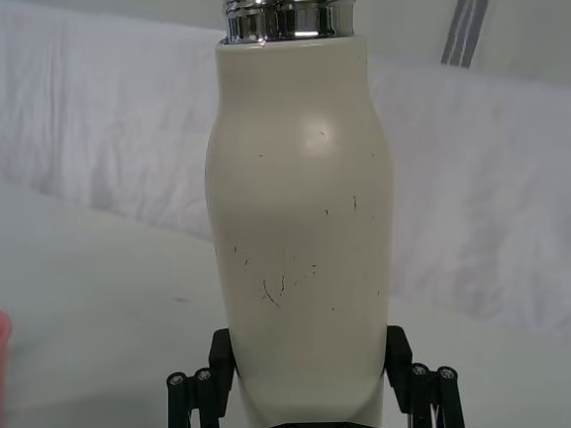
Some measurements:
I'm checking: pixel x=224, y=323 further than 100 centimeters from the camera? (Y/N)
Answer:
N
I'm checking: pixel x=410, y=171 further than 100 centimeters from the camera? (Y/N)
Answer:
N
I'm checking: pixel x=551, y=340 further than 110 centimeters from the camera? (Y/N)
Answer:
N
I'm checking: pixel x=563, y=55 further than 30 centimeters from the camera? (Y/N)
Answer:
Y
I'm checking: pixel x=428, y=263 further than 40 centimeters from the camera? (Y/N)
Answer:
Y
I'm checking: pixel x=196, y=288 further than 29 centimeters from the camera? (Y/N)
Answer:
Y
